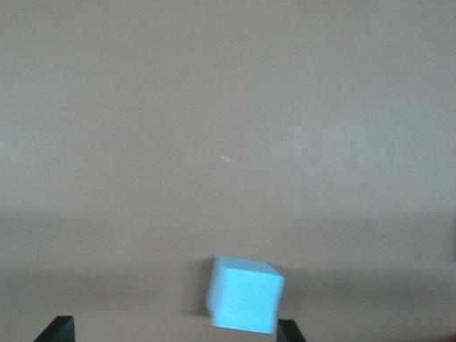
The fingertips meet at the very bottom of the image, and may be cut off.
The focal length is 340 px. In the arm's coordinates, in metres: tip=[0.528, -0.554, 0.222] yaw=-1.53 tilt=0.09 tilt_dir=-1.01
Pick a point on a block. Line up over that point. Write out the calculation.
Block: pixel (244, 294)
Where the gripper would land: (173, 255)
Gap right in the image: about 0.066 m
Gap up in the image: about -0.027 m
Image right, in the arm's axes = (cos(yaw), sin(yaw)) = (cos(-1.53), sin(-1.53)) = (0.041, -0.999)
Image up, in the arm's axes = (-sin(yaw), cos(yaw)) = (0.999, 0.041)
Move = gap right * image right + gap up * image up = 0.066 * (0.041, -0.999) + (-0.027) * (0.999, 0.041) = (-0.024, -0.067) m
New position = tip + move = (0.528, -0.554) + (-0.024, -0.067) = (0.504, -0.621) m
Distance to move = sqrt((-0.024)^2 + (-0.067)^2) = 0.071 m
Lined up before the move (within 0.02 m)? 0.071 >= 0.02, so no
